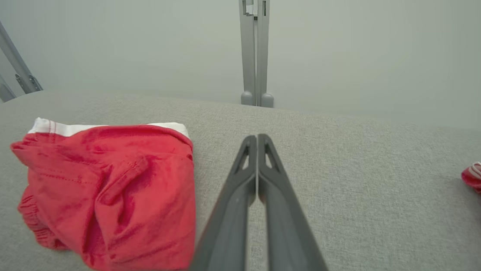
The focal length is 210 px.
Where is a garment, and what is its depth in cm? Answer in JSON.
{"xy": [107, 206], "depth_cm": 16.1}
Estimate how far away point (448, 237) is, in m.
0.196
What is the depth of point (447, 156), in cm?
28.4
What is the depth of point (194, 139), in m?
0.312
